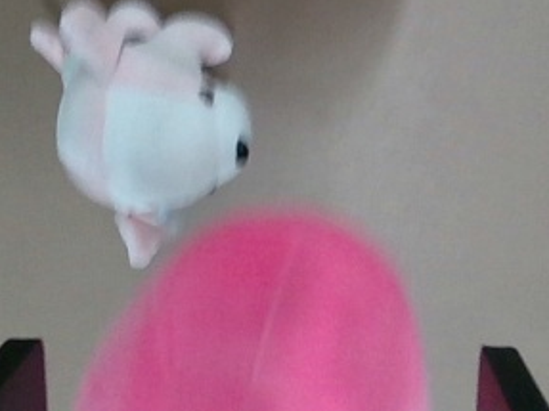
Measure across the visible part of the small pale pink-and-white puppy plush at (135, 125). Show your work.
Actual span: about 12.2 cm
Endpoints: (57, 145), (245, 99)
Apparent span = sqrt((245 - 57)^2 + (145 - 99)^2) = 194 px
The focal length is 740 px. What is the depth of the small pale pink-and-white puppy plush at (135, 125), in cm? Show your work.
Depth = focal length * actual span / apparent span = 740 * 12.2 / 194 = 46.5 cm
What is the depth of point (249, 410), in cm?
22.5
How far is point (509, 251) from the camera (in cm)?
61.5
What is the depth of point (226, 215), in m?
0.621
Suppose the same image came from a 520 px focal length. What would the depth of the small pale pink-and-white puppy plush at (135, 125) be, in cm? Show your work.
Depth = focal length * actual span / apparent span = 520 * 12.2 / 194 = 32.7 cm
